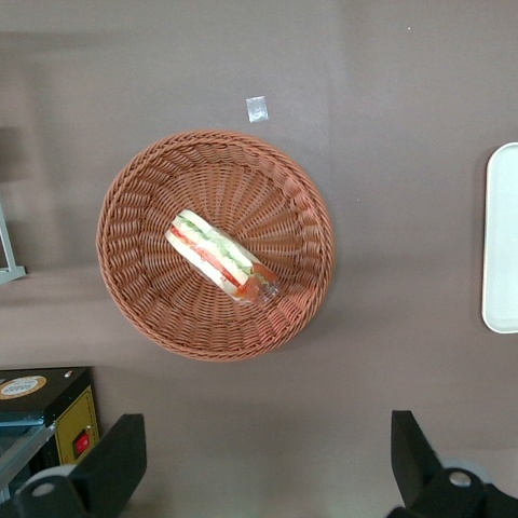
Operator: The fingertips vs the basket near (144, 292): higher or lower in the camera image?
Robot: lower
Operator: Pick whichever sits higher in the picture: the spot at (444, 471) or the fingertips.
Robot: the fingertips
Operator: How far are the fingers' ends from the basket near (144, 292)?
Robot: 44.6 centimeters
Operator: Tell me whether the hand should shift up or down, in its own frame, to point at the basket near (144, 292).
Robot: down
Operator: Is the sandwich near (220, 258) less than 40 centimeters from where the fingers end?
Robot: yes
